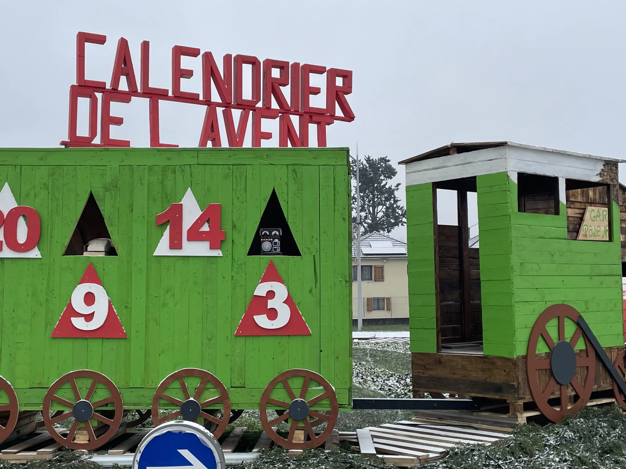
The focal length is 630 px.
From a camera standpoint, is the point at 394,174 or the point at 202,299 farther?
the point at 394,174

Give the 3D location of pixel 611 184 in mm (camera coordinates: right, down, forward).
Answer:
(4200, -697, 8938)

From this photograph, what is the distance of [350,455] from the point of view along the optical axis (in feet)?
20.5

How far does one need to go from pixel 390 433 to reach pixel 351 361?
146cm

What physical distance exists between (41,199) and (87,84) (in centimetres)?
523

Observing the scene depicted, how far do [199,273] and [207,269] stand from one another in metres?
0.09

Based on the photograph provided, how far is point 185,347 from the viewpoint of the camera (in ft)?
21.6

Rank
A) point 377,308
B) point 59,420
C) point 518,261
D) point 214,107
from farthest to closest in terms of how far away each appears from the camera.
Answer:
point 377,308
point 214,107
point 518,261
point 59,420

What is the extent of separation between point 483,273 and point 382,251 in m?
27.9

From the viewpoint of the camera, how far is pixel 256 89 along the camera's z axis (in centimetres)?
1271

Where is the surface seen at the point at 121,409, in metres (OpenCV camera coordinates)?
(-1.97, 1.80, 6.43)

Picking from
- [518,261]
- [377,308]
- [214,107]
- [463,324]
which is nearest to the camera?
[518,261]

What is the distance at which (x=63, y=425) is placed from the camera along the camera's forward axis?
883 cm

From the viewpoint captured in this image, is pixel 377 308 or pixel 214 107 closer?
pixel 214 107

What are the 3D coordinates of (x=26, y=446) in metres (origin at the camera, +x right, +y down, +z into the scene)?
(-3.07, 2.27, 6.69)

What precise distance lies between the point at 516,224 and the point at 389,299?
2778cm

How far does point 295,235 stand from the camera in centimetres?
666

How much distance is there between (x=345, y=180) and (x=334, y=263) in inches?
34.9

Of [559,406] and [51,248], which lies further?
[559,406]

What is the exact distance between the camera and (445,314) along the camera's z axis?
30.6 feet

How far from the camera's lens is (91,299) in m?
6.61

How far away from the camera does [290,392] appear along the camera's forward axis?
6.47 m

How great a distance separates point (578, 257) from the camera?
8409 mm
